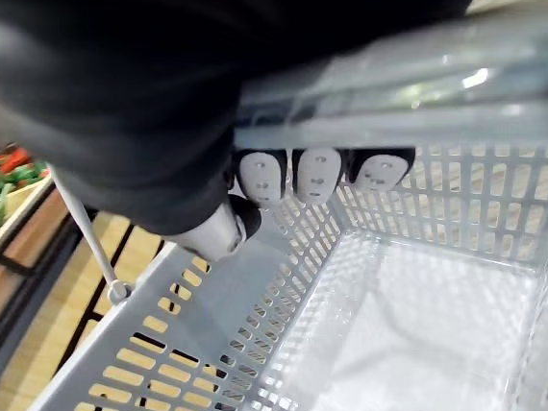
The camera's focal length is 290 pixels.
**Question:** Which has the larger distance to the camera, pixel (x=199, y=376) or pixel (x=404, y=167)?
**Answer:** pixel (x=199, y=376)

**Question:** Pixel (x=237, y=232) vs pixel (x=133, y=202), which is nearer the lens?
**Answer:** pixel (x=133, y=202)

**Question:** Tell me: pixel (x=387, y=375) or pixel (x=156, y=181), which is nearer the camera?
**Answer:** pixel (x=156, y=181)

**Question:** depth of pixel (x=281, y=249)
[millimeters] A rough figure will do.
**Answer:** 299

